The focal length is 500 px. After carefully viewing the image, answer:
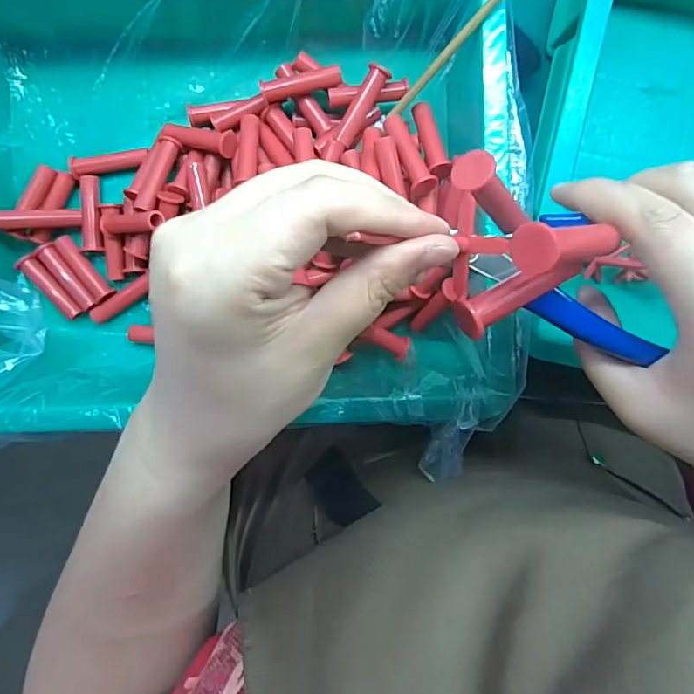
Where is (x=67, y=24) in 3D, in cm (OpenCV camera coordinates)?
(-16.4, -19.2, 26.9)

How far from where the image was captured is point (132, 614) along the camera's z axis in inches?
8.96

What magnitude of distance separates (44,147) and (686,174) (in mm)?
365

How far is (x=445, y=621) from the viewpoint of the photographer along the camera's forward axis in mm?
177

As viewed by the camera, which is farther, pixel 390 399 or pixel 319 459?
pixel 319 459

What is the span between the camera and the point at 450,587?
7.26 inches

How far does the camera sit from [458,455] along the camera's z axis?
0.29 meters

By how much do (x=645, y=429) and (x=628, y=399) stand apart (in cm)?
1.2

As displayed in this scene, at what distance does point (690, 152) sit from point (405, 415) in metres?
0.28

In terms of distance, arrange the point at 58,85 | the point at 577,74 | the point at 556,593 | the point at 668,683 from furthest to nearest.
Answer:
the point at 58,85 → the point at 577,74 → the point at 556,593 → the point at 668,683

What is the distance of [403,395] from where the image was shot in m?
0.29

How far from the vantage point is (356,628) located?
0.19 meters

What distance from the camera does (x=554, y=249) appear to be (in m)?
0.15

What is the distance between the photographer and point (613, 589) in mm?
159

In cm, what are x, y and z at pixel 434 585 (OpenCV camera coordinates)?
(3.0, 7.9, 18.8)

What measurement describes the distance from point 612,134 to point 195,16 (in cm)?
28.6

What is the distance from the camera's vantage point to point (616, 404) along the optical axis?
8.23 inches

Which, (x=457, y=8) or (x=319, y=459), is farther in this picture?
(x=319, y=459)

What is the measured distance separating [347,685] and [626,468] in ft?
0.74

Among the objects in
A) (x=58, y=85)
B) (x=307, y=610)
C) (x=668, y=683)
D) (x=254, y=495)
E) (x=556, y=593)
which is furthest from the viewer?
(x=254, y=495)

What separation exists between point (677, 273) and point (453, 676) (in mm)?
146

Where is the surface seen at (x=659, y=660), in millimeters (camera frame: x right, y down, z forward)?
(74, 72, 133)

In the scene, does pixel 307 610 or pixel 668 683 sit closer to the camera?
pixel 668 683
